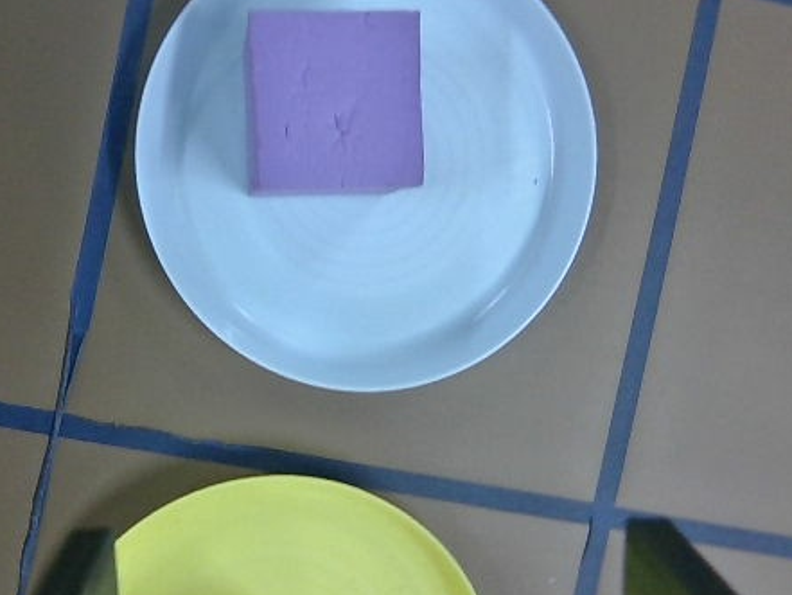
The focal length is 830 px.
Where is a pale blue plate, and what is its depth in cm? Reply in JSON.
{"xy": [514, 263], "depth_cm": 35.8}
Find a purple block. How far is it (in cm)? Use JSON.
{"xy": [334, 105], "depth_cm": 28.7}
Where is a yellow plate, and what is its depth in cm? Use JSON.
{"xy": [334, 549], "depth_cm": 35.5}
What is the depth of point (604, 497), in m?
0.373
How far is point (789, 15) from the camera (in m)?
0.370
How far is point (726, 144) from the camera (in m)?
0.370
